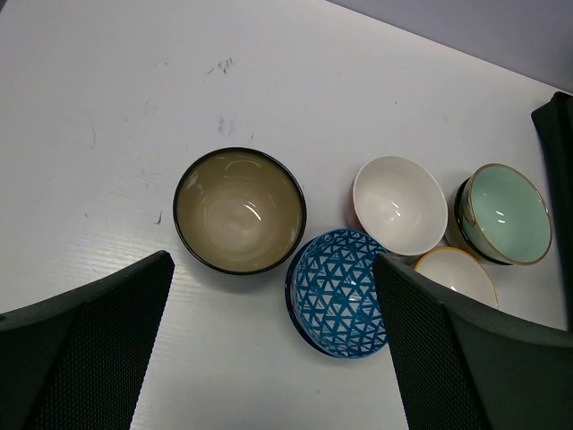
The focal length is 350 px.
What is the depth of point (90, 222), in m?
0.345
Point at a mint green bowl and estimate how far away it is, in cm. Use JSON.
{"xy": [506, 223], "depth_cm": 43.4}
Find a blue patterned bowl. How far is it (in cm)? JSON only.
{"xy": [337, 309], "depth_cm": 36.5}
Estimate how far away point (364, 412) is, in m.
0.364
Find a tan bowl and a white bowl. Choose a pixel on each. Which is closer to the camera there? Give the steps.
Tan bowl: at (239, 206), depth ≈ 37.2 cm
White bowl: at (398, 201), depth ≈ 42.7 cm
Comparison: 37.2 < 42.7
Closer: tan bowl
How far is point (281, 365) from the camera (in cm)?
35.5
